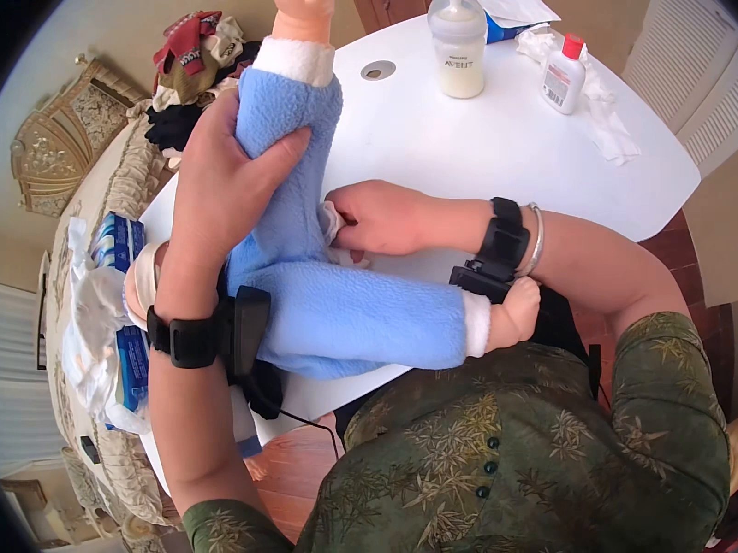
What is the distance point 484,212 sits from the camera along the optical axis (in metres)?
0.209

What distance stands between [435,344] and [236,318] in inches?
5.62

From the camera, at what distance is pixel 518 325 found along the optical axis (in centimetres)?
19.6

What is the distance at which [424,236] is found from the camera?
22.4 centimetres

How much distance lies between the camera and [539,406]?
0.607 ft

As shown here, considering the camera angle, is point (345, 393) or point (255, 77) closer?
point (255, 77)

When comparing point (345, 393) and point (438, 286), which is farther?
point (345, 393)

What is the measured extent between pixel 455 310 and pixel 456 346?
0.084ft

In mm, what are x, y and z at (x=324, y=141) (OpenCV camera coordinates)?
(-34, -100, 193)

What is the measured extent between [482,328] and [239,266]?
0.209 m

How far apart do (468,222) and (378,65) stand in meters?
0.369

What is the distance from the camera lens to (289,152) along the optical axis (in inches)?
6.26

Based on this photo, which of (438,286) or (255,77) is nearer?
(255,77)

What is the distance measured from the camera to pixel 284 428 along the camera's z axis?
1.021ft

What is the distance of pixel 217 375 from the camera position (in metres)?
0.192

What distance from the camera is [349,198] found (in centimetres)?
24.0

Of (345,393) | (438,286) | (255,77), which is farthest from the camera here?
(345,393)

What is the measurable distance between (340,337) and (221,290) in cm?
12.2

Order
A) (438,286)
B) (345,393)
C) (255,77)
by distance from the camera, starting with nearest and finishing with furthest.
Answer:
(255,77), (438,286), (345,393)

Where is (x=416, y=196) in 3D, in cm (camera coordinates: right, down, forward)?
(3.7, -6.5, 22.3)

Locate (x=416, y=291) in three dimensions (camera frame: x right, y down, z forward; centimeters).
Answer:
(3.5, 1.1, 20.8)

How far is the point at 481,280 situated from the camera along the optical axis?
8.76 inches

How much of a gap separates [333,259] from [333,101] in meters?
0.155
